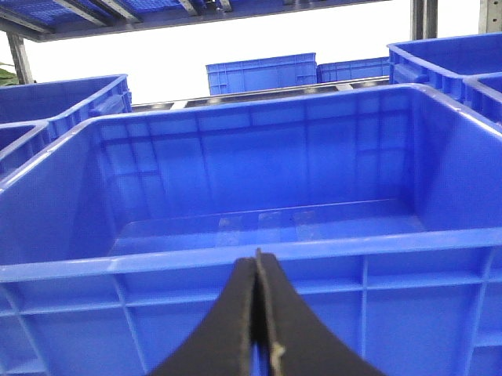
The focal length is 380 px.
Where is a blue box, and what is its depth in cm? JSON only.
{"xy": [45, 101], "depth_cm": 81.6}
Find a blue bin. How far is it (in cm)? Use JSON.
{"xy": [128, 222], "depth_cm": 54.7}
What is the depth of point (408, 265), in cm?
20.7
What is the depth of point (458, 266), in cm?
20.7
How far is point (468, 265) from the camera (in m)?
0.206
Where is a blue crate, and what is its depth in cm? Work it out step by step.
Position in the image: (295, 70)
Opposite edges: (208, 80), (315, 68)
Size in the image = √((315 − 208)² + (80 − 68)²) = 108 px
Real size ≈ 39.8 cm
Distance from the camera = focal length × real size / size in the image = 380 × 39.8 / 108 = 140.0 cm
